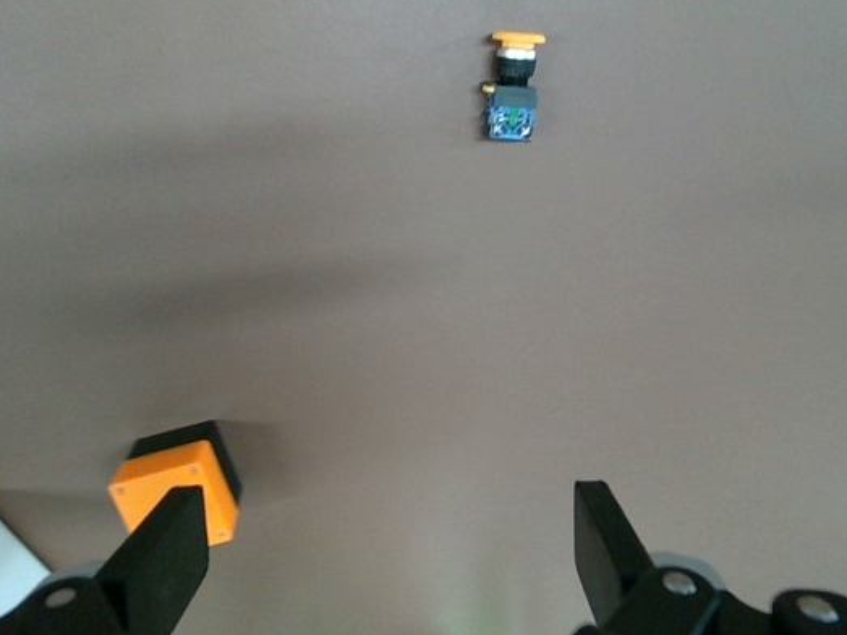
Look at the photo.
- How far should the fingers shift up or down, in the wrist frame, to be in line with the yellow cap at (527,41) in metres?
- 0.185 m up
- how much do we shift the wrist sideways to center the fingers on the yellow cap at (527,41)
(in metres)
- 0.082 m right
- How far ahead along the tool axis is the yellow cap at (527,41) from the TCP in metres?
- 0.301 m
